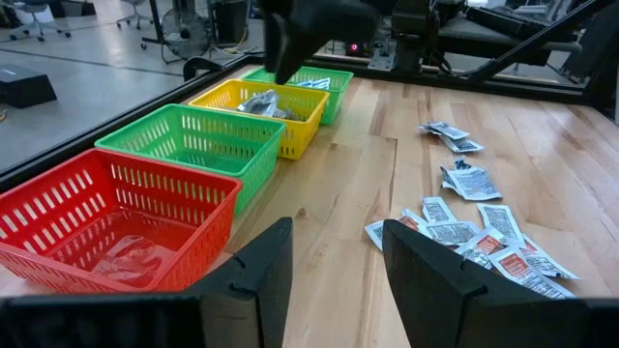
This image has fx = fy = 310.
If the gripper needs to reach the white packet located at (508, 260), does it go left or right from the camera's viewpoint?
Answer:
right
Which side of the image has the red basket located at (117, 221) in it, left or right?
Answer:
left
